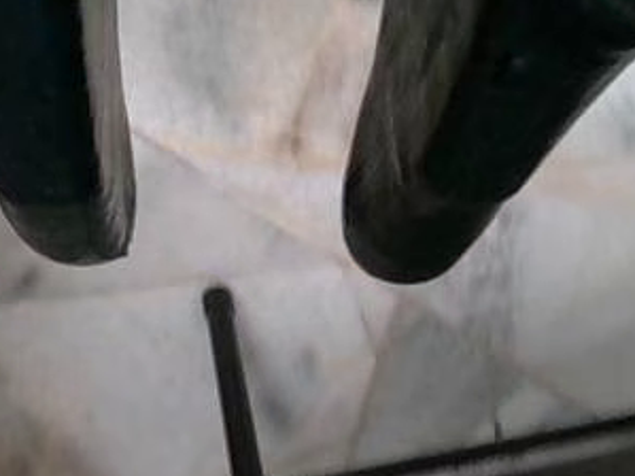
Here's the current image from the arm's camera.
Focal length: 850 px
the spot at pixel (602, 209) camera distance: 69.1 cm
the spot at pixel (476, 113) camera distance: 6.9 cm
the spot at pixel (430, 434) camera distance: 69.4 cm
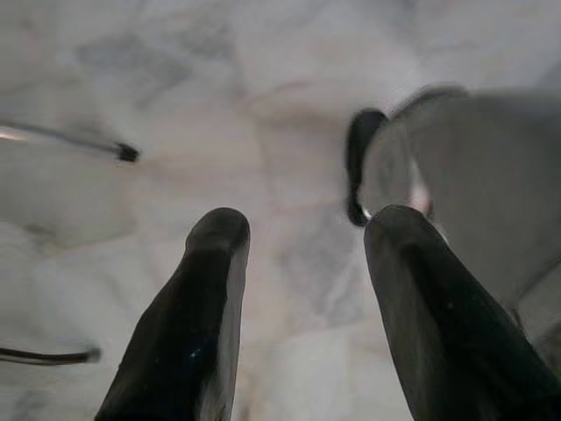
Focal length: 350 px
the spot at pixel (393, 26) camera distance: 52.0 cm
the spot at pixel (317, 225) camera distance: 61.1 cm
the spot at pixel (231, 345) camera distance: 7.1 cm
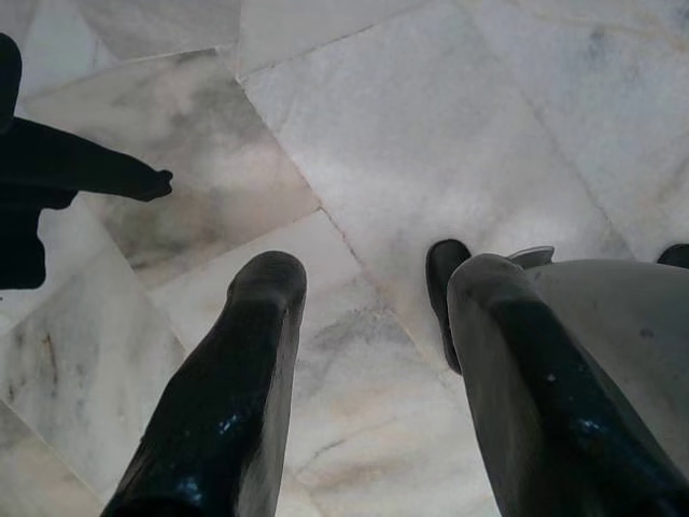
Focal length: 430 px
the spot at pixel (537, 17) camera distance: 57.3 cm
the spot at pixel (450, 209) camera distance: 60.2 cm
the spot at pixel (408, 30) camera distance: 59.1 cm
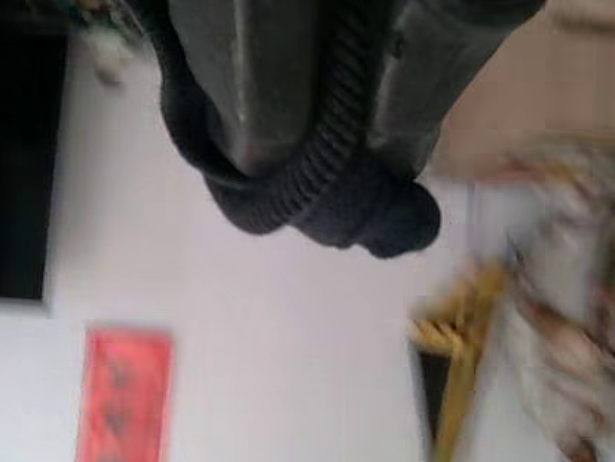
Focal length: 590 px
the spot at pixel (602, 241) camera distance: 116.8 cm
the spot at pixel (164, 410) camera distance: 138.0 cm
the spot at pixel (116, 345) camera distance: 137.7 cm
